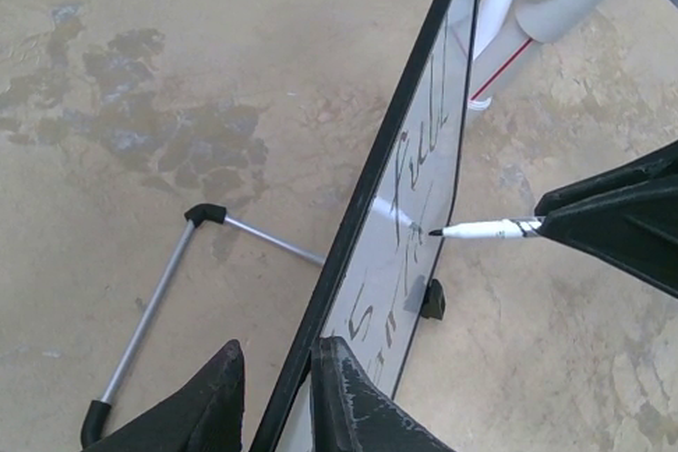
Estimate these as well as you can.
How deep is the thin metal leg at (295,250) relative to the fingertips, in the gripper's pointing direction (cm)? 17.4 centimeters.
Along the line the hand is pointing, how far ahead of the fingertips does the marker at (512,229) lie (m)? Approximately 0.118 meters.
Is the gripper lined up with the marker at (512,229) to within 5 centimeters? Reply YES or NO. NO
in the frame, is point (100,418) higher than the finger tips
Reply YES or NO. NO.
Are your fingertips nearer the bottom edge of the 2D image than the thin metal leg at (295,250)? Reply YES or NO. YES.
